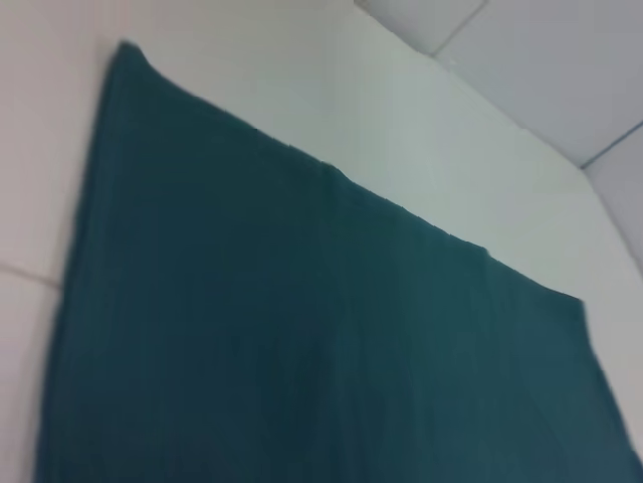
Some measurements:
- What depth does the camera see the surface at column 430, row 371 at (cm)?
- approx. 43.9 cm
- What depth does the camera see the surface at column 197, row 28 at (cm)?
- approx. 50.9 cm
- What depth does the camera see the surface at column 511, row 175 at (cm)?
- approx. 81.7 cm
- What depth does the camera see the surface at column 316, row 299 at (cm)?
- approx. 40.5 cm
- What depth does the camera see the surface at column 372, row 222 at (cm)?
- approx. 50.8 cm
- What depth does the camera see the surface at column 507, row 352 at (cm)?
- approx. 52.7 cm
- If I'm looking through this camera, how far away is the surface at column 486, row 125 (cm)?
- approx. 87.5 cm
